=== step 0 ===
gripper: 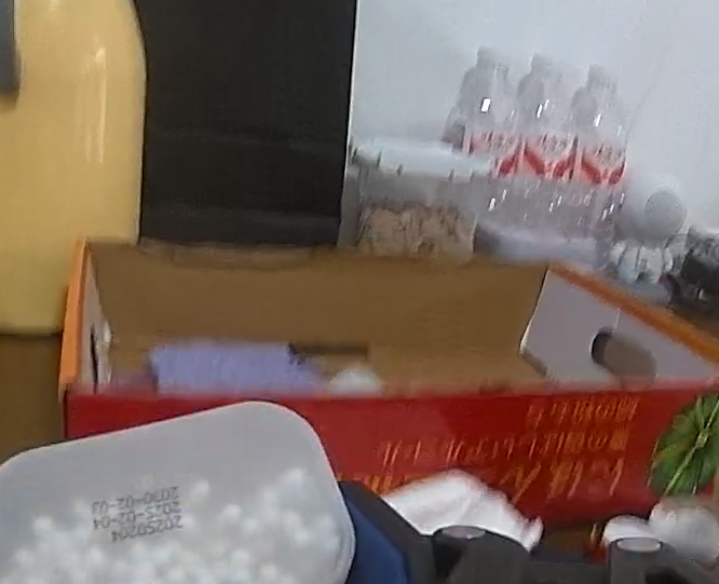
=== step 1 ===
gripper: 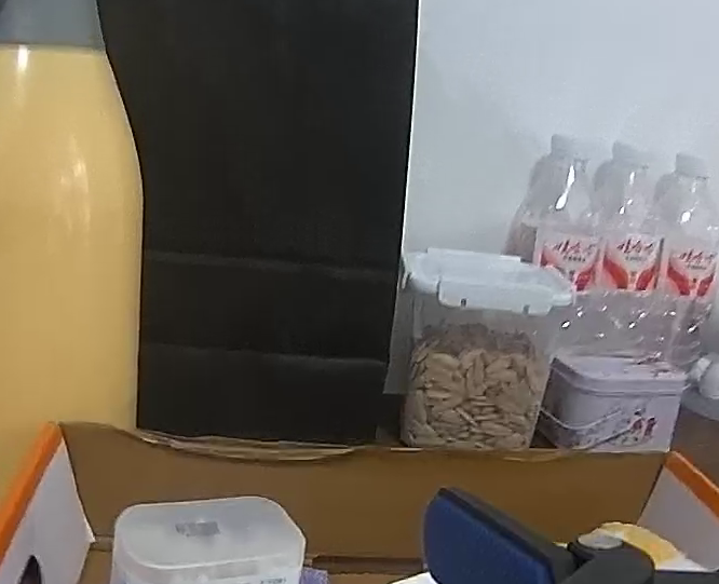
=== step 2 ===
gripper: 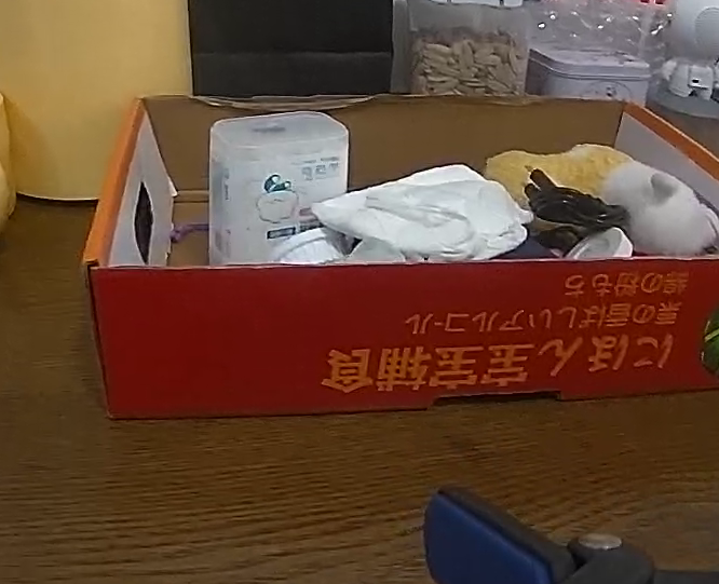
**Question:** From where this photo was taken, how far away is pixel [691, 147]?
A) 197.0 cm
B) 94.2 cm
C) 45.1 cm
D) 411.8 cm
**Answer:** C

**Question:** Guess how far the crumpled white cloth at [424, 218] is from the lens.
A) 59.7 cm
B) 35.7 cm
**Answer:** B

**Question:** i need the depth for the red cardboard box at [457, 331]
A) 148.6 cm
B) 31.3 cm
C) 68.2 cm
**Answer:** B

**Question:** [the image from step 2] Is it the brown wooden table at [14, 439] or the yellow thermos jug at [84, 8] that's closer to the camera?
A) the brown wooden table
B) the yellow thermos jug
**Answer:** A

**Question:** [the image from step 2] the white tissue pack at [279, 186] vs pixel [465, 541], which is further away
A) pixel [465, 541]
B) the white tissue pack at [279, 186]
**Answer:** B

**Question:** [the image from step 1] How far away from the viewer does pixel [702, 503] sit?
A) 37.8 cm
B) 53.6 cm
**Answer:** A

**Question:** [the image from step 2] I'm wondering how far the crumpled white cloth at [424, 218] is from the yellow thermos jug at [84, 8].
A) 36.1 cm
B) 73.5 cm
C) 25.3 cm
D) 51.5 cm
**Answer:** C

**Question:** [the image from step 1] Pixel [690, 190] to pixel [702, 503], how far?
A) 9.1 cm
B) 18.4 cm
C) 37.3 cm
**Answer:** C

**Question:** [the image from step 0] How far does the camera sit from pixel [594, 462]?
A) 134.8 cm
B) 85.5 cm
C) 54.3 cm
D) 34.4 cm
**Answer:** D

